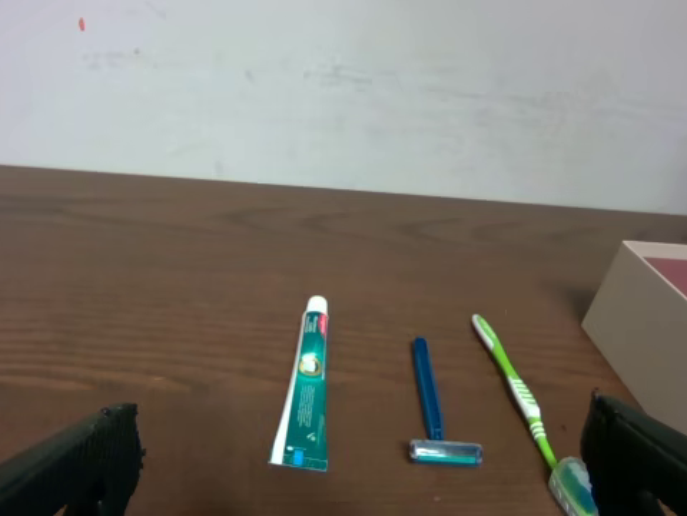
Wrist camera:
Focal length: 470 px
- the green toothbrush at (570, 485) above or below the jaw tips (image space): below
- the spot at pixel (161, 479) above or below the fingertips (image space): below
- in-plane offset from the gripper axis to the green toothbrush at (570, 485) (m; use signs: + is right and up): [0.12, -0.16]
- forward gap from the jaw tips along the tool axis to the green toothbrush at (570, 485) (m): 0.11
